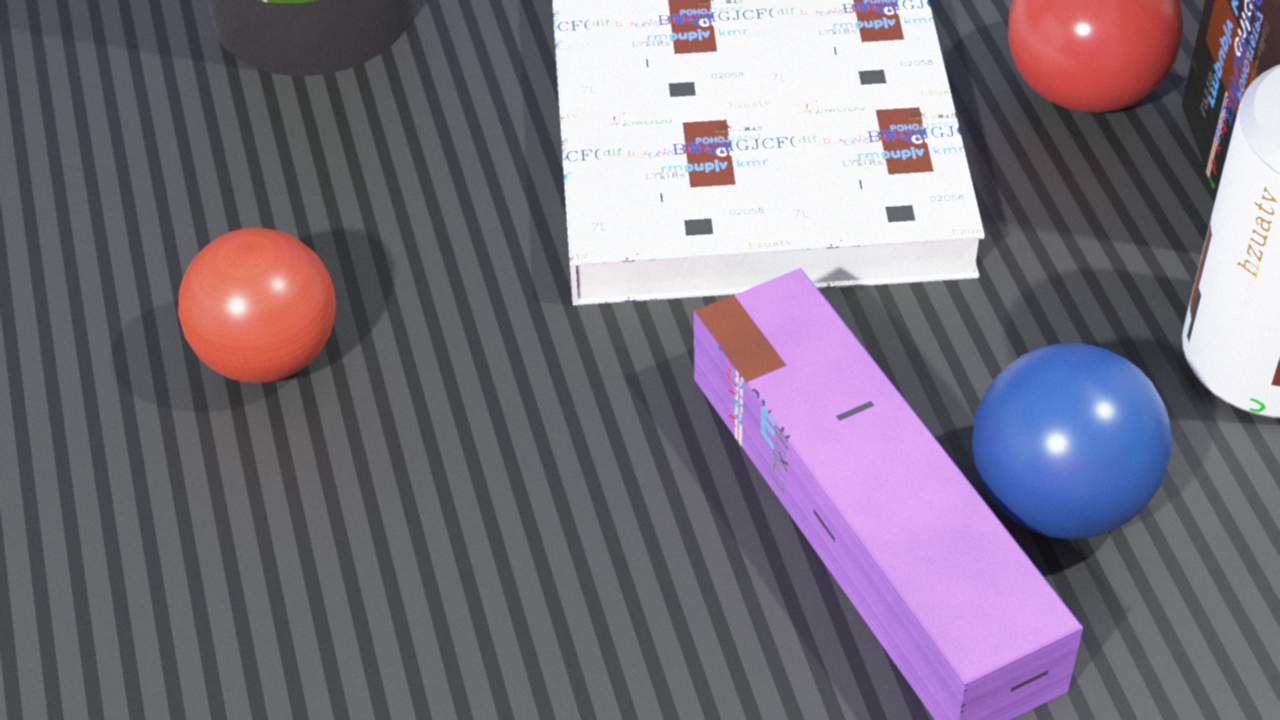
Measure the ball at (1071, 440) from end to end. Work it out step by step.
Physical size: about 6.5 cm
Edge pixels: (1011, 364), (1133, 517)
Size in pixels = sqrt((1133 - 1011)^2 + (517 - 364)^2) = 196 px
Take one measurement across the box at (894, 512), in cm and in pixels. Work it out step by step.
Physical size: about 18.1 cm
Edge pixels: (739, 292), (1033, 708)
Size in pixels = sqrt((1033 - 739)^2 + (708 - 292)^2) = 509 px
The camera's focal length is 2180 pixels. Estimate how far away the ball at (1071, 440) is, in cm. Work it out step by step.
Distance from the camera = focal length * physical size / size in pixels = 2180 * 6.5 / 196 = 72.3 cm
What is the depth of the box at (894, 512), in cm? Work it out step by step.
Distance from the camera = focal length * physical size / size in pixels = 2180 * 18.1 / 509 = 77.5 cm
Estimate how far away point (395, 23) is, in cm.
92.9
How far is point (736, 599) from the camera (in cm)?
74.5
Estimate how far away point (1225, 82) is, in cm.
83.8
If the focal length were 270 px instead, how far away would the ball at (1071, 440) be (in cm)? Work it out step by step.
Distance from the camera = focal length * physical size / size in pixels = 270 * 6.5 / 196 = 9.0 cm
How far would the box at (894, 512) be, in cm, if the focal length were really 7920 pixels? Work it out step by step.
Distance from the camera = focal length * physical size / size in pixels = 7920 * 18.1 / 509 = 281.6 cm
